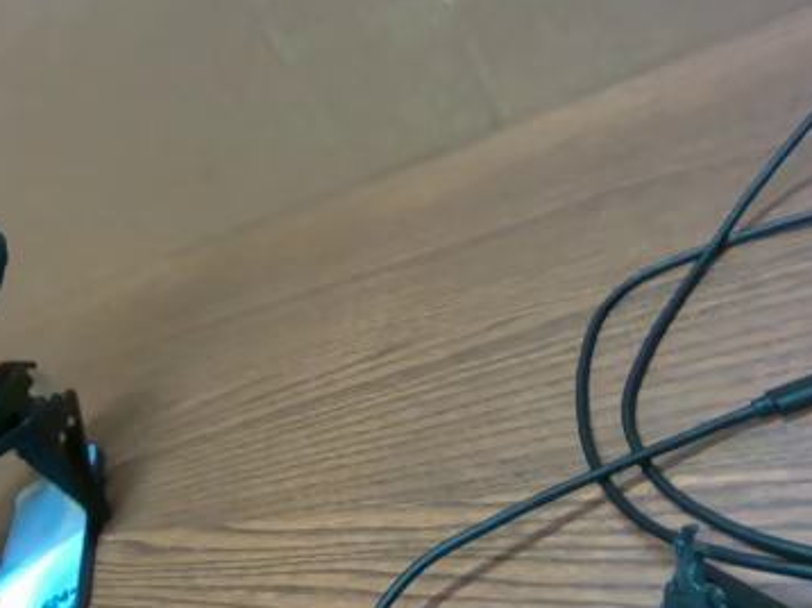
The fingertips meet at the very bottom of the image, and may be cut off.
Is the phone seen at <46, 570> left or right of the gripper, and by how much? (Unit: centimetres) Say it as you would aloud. Sixteen centimetres left
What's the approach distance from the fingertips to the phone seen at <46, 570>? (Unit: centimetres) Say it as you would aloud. Twenty-six centimetres
